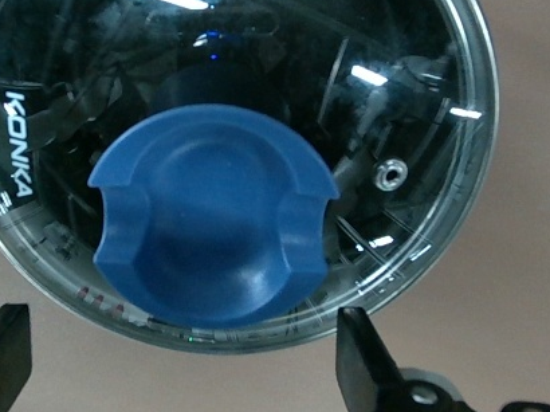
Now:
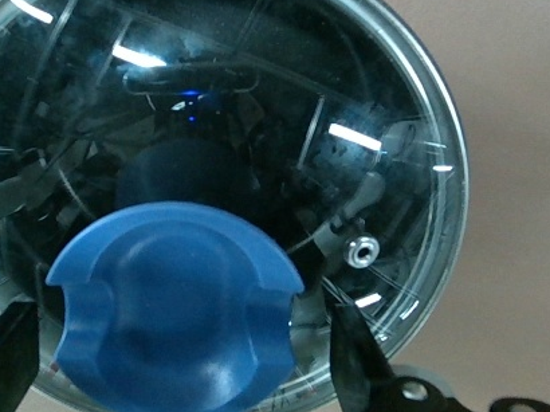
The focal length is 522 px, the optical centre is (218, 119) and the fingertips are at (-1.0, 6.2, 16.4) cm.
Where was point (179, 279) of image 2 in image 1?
[214, 188]
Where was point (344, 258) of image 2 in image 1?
[368, 186]
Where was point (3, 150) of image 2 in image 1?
[33, 86]
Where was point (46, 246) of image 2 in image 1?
[76, 177]
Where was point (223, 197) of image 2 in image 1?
[259, 108]
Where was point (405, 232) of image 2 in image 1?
[429, 162]
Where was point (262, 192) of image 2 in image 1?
[290, 119]
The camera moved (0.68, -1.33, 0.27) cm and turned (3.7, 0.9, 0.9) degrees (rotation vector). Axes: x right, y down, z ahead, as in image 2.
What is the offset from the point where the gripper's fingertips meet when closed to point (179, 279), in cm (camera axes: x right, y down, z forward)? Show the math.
Same point in image 1: (214, 188)
Lens distortion: small
With the camera's turn undone = (214, 188) rotated by (-3.7, -0.9, -0.9) degrees = (207, 223)
Shift in y = 223 - 279 = -56 px
Pixels from centre = 223 - 119 = 104 px
Depth = (focal length * move down - pixels from centre * move ahead) / shift = (522 * (-1.33) - 104 * 0.27) / (-56) = (-694.26 - 28.08) / (-56) = -722.34 / (-56) = 12.9 cm
Right of the camera = (x - centre x) * depth / focal length = (179 - 218) * 12.9 / 522 = -1.0 cm
Down from the camera = (y - centre y) * depth / focal length = (279 - 119) * 12.9 / 522 = 4.0 cm
From the fingertips = (right, down, depth) - fingertips = (-1.0, 4.0, 12.9) - (-1.0, 6.2, 16.4) = (0.0, -2.2, -3.5) cm
Between the fingers? no
